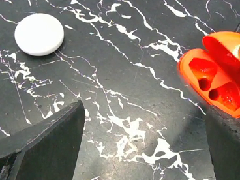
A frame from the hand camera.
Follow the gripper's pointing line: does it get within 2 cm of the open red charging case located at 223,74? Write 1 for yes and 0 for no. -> 0
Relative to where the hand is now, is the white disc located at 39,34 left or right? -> left
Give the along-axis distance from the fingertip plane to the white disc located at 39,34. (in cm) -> 12.7 cm
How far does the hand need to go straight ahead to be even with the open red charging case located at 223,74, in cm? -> 1.6 cm
